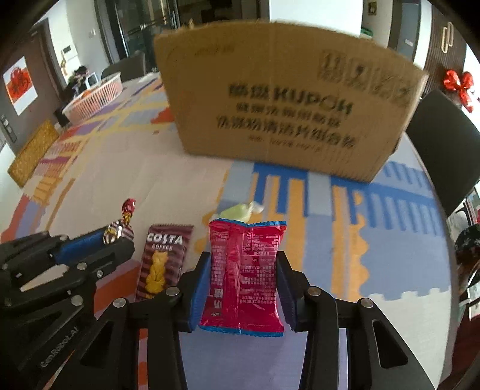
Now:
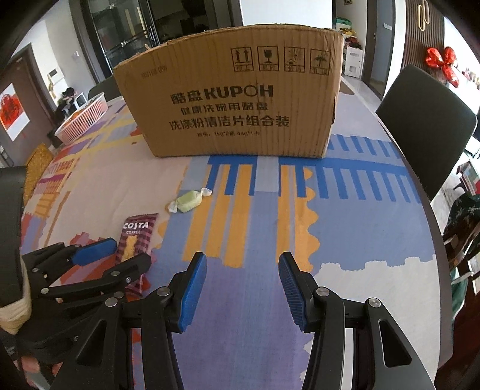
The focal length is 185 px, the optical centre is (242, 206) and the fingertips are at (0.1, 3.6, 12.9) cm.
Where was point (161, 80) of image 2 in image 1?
[222, 63]
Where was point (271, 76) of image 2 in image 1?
[355, 94]
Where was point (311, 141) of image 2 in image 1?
[367, 166]
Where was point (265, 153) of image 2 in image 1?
[318, 170]
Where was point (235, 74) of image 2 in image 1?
[318, 80]
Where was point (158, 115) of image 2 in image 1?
[204, 106]
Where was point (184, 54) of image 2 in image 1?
[261, 39]
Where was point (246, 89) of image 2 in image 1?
[324, 101]
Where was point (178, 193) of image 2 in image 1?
[219, 202]
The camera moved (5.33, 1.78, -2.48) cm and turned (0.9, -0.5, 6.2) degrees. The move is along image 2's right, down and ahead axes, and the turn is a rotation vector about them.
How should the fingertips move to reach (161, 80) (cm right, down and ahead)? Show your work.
Match in image 1: (222, 63)
Lens distortion: too large to triangulate
Depth ≈ 13.9 cm
Right of the camera ≈ -8.0 cm
Down from the camera ≈ -12.5 cm
From the fingertips = (right, down, depth) − fingertips = (-8.0, -12.5, 13.9) − (0.1, 3.6, 12.9) = (-8.1, -16.1, 1.0) cm
Between the fingers? no
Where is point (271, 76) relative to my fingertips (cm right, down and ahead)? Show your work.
Match in image 1: (355, 94)
Lens distortion: too large to triangulate
Depth ≈ 12.9 cm
Right of the camera ≈ 2.5 cm
Down from the camera ≈ -11.2 cm
From the fingertips = (right, down, depth) − fingertips = (2.5, -11.2, 12.9) − (0.1, 3.6, 12.9) = (2.4, -14.8, 0.0) cm
Between the fingers? no
